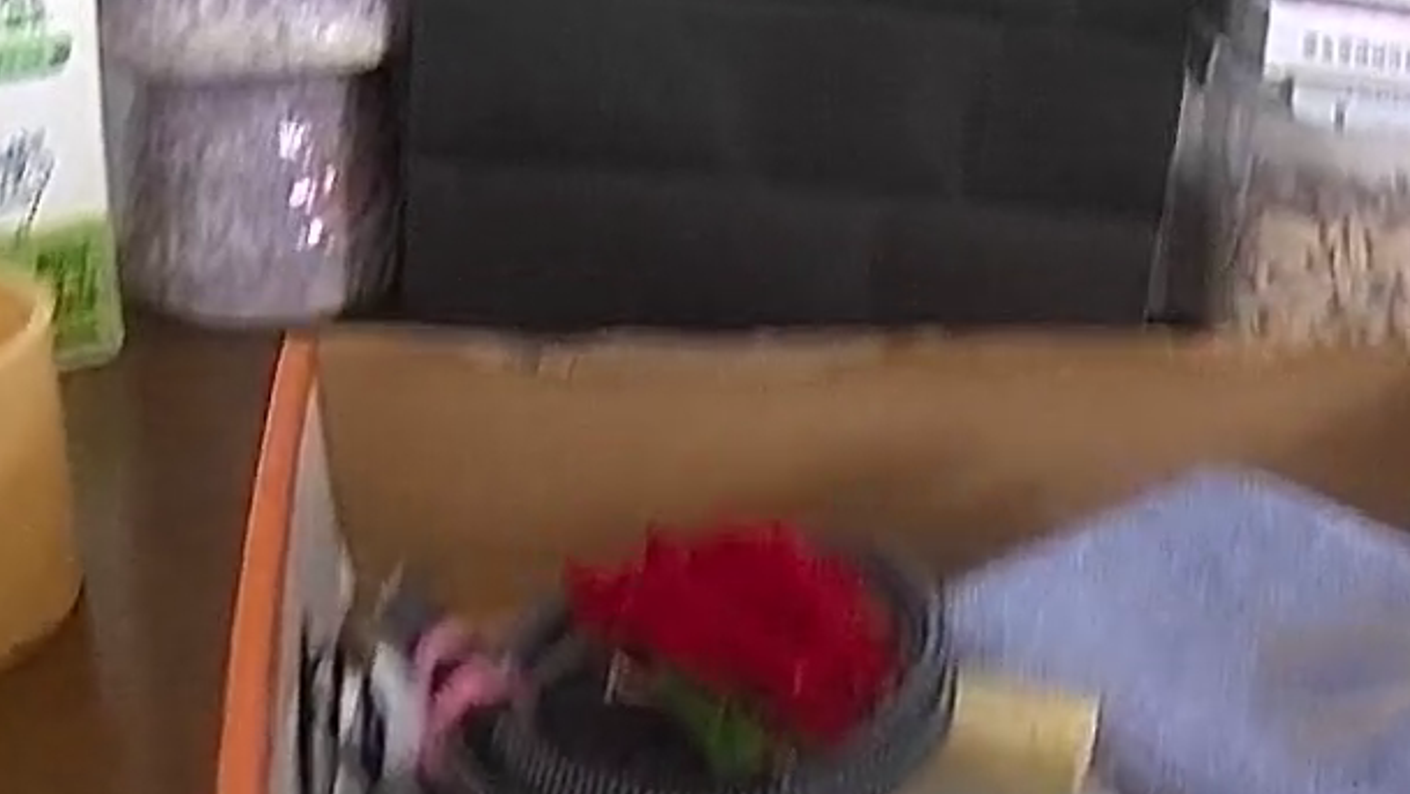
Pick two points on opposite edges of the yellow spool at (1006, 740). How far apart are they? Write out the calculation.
Actual size: about 2.5 cm
Opposite edges: (950, 727), (1094, 762)
Size in pixels = sqrt((1094 - 950)^2 + (762 - 727)^2) = 148 px
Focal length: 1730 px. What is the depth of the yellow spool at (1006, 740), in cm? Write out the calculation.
Distance from the camera = focal length * actual size / size in pixels = 1730 * 2.5 / 148 = 29.2 cm
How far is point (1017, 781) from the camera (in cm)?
29.4
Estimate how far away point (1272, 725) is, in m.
0.311
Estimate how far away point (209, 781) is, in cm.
35.4
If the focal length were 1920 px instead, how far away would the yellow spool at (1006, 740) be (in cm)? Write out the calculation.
Distance from the camera = focal length * actual size / size in pixels = 1920 * 2.5 / 148 = 32.4 cm
